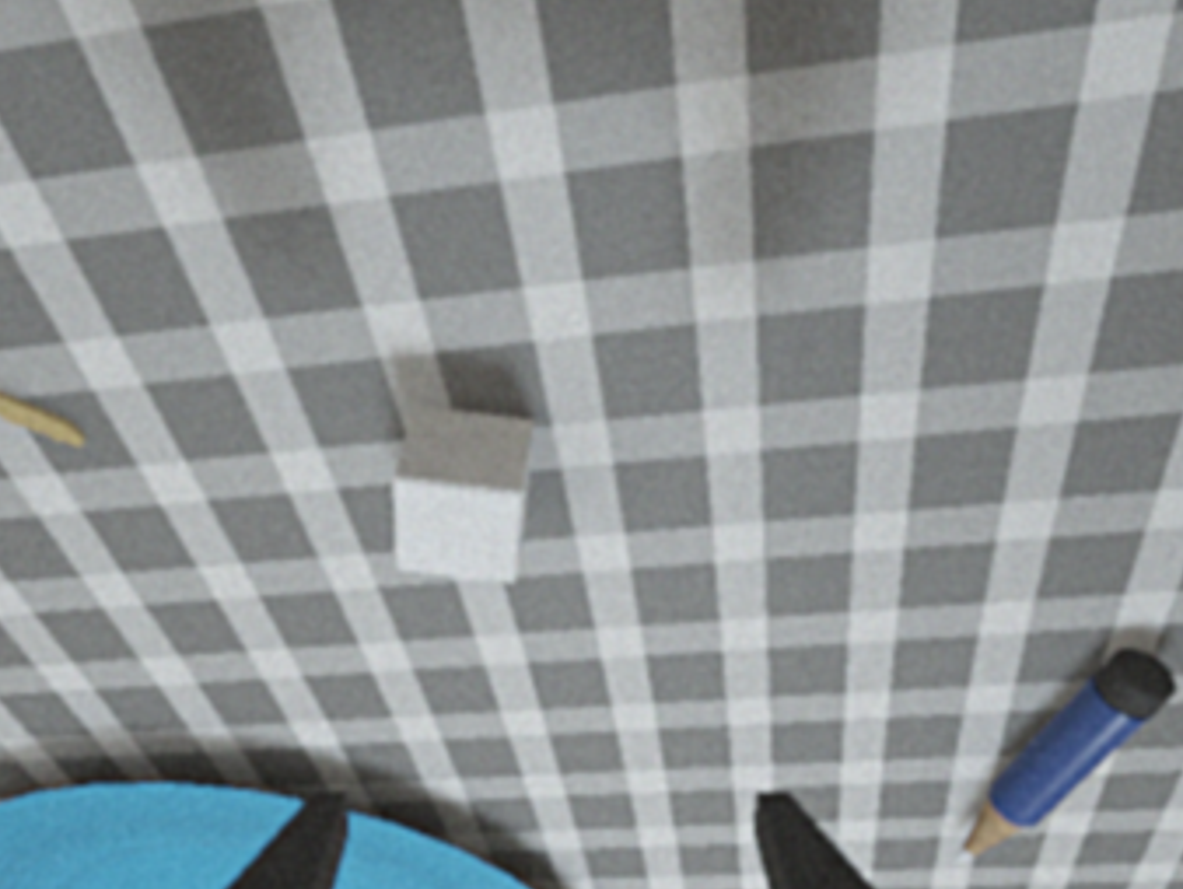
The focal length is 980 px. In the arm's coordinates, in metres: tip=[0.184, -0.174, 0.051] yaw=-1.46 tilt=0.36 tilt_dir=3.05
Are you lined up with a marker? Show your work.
Marker: at (1072, 747)
Where the gripper would land: (580, 487)
Gap right in the picture ≈ 0.122 m
Gap up in the picture ≈ -0.062 m
Picture right, in the arm's axes = (cos(yaw), sin(yaw)) = (cos(-1.46), sin(-1.46)) = (0.111, -0.994)
Picture up, in the arm's axes = (-sin(yaw), cos(yaw)) = (0.994, 0.111)
Move = gap right × picture right + gap up × picture up = 0.122 × (0.111, -0.994) + (-0.062) × (0.994, 0.111) = (-0.048, -0.128) m
Goal = tip + move = (0.184, -0.174) + (-0.048, -0.128) = (0.136, -0.302) m
Distance to move = √((-0.048)² + (-0.128)²) = 0.137 m
Lined up (within 0.02 m)? 0.137 ≥ 0.02, so no
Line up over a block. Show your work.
Block: at (463, 495)
Where the gripper would land: (580, 487)
Gap right in the picture ≈ -0.021 m
Gap up in the picture ≈ 0.016 m
Picture right, in the arm's axes = (cos(yaw), sin(yaw)) = (cos(-1.46), sin(-1.46)) = (0.111, -0.994)
Picture up, in the arm's axes = (-sin(yaw), cos(yaw)) = (0.994, 0.111)
Move = gap right × picture right + gap up × picture up = -0.021 × (0.111, -0.994) + 0.016 × (0.994, 0.111) = (0.014, 0.023) m
Goal = tip + move = (0.184, -0.174) + (0.014, 0.023) = (0.198, -0.151) m
Distance to move = √(0.014² + 0.023²) = 0.027 m
Already lined up (within 0.02 m)? 0.027 ≥ 0.02, so no
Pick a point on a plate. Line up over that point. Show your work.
Plate: at (166, 852)
Where the gripper would land: (580, 487)
Gap right in the picture ≈ -0.132 m
Gap up in the picture ≈ -0.156 m
Picture right, in the arm's axes = (cos(yaw), sin(yaw)) = (cos(-1.46), sin(-1.46)) = (0.111, -0.994)
Picture up, in the arm's axes = (-sin(yaw), cos(yaw)) = (0.994, 0.111)
Move = gap right × picture right + gap up × picture up = -0.132 × (0.111, -0.994) + (-0.156) × (0.994, 0.111) = (-0.170, 0.114) m
Goal = tip + move = (0.184, -0.174) + (-0.170, 0.114) = (0.014, -0.060) m
Distance to move = √((-0.170)² + 0.114²) = 0.205 m
Already lined up (within 0.02 m)? 0.205 ≥ 0.02, so no
